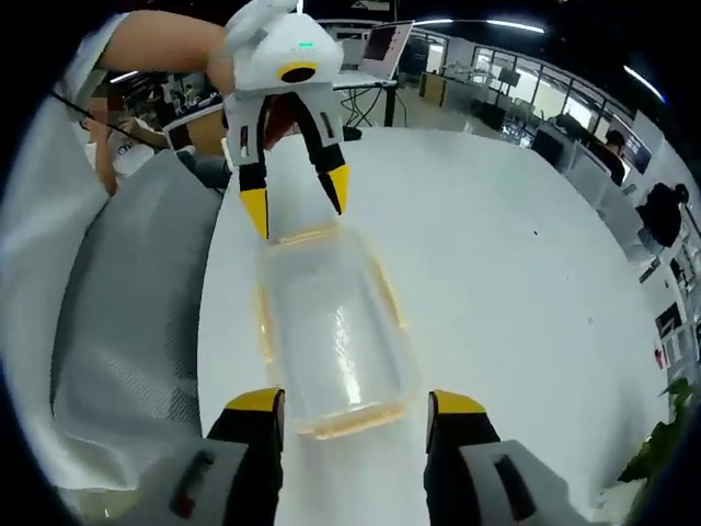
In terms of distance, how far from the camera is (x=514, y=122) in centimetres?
316.4

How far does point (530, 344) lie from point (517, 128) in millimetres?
5630

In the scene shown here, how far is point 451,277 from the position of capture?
0.947 feet

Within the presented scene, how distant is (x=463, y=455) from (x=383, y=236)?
11.83 inches

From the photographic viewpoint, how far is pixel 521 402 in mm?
191

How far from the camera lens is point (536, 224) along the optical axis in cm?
37.1

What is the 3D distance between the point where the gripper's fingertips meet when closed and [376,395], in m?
0.10

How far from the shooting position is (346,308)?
0.26m

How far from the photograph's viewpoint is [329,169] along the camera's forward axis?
0.20 metres

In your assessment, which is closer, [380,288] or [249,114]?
[249,114]

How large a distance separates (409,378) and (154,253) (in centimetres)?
36.5

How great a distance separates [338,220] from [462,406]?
1.005ft

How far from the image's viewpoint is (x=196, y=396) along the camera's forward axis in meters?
0.21

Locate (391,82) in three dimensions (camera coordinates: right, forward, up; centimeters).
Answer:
(11.9, 49.7, 59.2)

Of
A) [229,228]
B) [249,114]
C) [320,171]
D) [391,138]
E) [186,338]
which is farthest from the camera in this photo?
[391,138]

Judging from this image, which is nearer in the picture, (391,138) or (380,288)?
(380,288)

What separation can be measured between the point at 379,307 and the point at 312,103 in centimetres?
22.5

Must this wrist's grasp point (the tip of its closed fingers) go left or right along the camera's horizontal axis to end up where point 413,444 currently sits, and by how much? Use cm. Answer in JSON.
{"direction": "right", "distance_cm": 4.9}

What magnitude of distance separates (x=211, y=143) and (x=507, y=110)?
5316 millimetres

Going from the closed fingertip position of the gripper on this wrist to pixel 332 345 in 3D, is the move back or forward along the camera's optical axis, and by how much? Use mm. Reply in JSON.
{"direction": "forward", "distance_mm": 111}

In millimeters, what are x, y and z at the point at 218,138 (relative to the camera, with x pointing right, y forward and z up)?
(-1070, 1363, 1129)

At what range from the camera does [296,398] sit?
20.5 cm

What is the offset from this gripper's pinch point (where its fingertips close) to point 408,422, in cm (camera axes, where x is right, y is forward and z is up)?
(4.4, 6.5, -8.6)

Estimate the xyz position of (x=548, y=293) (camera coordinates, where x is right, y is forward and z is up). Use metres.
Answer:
(0.322, 0.277, -0.022)

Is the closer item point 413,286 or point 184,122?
point 413,286

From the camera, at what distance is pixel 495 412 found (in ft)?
0.62

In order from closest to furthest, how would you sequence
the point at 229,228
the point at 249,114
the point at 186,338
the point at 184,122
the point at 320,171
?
the point at 249,114
the point at 320,171
the point at 186,338
the point at 229,228
the point at 184,122
